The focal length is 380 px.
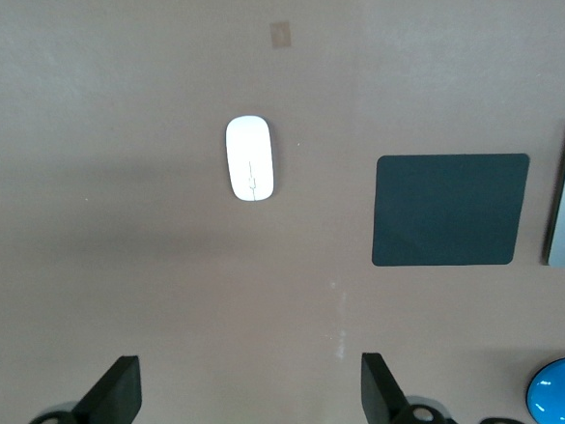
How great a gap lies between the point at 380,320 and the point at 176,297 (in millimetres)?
315

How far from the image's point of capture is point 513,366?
0.600 metres

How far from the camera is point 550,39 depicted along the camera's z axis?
46.8 centimetres

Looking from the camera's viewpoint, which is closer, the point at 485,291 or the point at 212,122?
the point at 212,122

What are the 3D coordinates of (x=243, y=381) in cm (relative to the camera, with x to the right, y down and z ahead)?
(-6.4, 28.1, 61.0)

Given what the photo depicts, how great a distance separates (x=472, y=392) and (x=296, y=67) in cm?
58.4

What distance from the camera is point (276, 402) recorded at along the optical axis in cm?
62.1

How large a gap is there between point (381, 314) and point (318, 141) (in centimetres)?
28.2

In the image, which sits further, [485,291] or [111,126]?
[485,291]

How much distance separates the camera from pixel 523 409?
62.4 cm

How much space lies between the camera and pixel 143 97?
48.8 centimetres

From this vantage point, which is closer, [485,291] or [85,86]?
[85,86]

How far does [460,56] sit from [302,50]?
0.649ft

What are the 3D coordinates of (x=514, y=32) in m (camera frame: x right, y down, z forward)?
(0.285, -0.221, 0.466)

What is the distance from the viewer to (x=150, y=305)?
0.571m

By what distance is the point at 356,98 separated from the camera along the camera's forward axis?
0.488 metres

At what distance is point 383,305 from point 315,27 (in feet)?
1.318

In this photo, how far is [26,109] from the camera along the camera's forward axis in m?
0.492

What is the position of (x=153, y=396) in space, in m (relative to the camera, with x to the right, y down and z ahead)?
(-0.219, 0.312, 0.618)

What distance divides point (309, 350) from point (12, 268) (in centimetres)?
47.4

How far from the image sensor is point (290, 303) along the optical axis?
0.569 m
